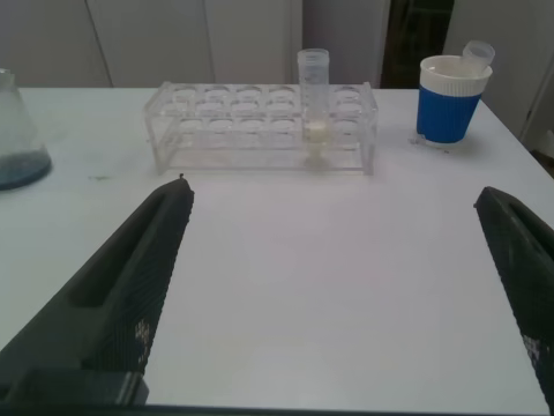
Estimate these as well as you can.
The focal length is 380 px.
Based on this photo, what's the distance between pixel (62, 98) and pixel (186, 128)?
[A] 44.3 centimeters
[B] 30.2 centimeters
B
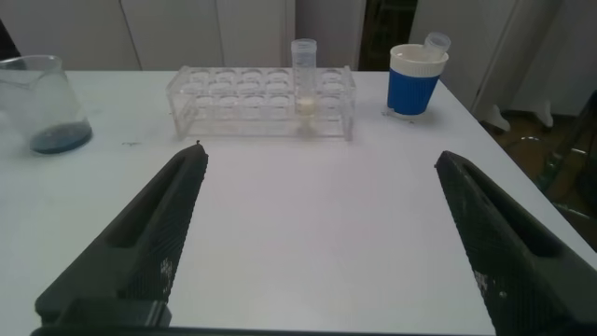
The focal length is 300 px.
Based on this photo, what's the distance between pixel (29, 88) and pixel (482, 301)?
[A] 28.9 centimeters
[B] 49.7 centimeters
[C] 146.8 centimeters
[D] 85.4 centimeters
B
